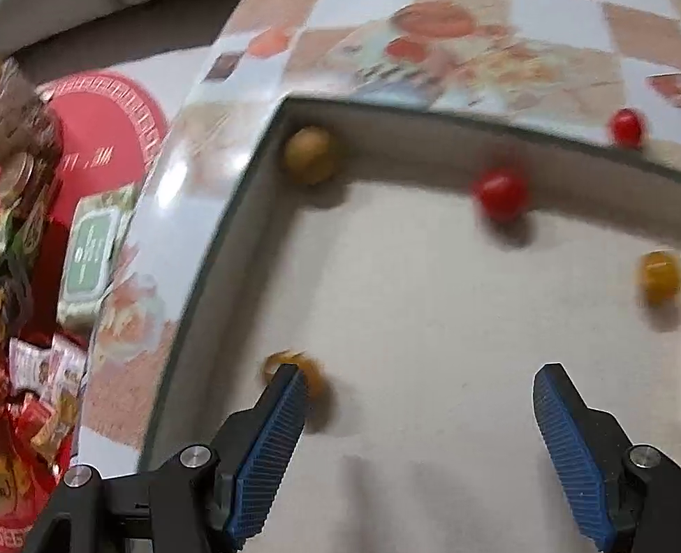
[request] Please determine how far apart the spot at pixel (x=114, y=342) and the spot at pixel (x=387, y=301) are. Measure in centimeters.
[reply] About 13.8 cm.
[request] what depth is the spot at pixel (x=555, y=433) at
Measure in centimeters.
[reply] About 9.1 cm.
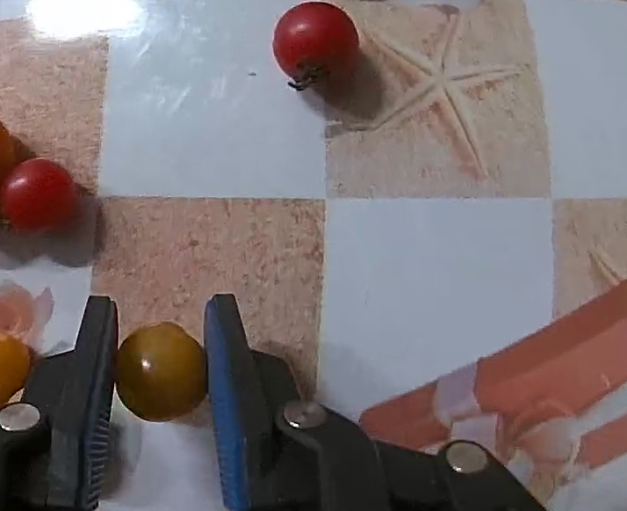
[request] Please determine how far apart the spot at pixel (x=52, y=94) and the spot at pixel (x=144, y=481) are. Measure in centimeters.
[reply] About 12.2 cm.
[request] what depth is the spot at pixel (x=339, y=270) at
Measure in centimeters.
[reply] About 14.4 cm.
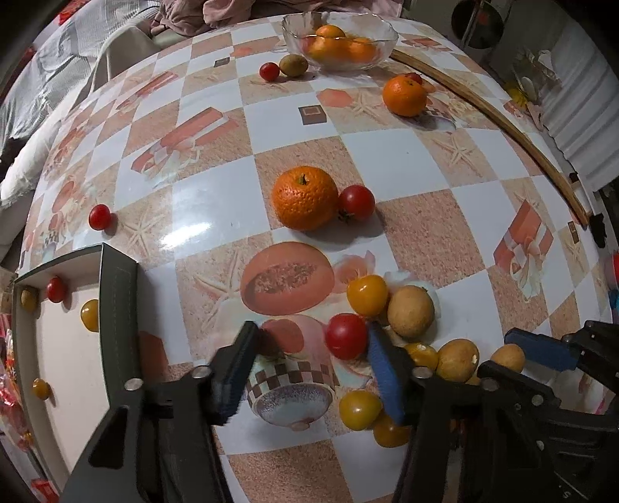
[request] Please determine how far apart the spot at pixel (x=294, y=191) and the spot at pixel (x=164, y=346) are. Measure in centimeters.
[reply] About 12.0 cm.
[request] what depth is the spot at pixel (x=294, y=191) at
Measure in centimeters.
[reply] About 11.4 cm.
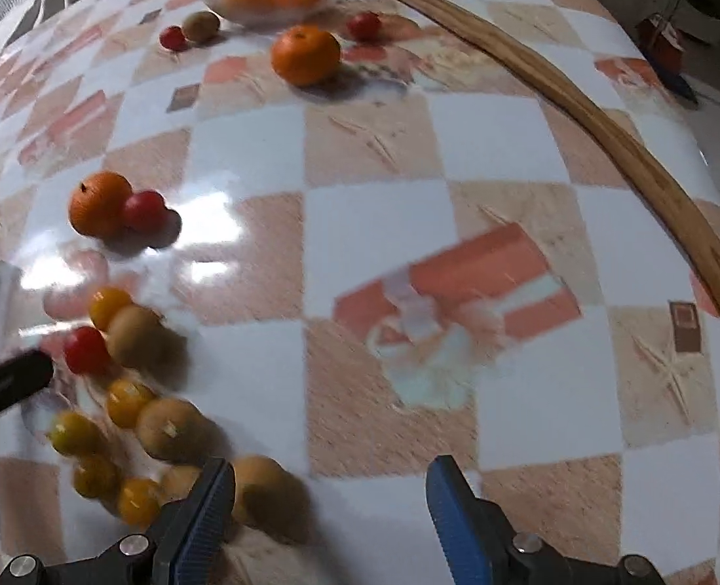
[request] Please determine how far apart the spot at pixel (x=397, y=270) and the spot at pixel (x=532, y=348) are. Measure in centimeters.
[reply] About 6.4 cm.
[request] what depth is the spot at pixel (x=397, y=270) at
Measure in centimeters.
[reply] About 16.6 cm.
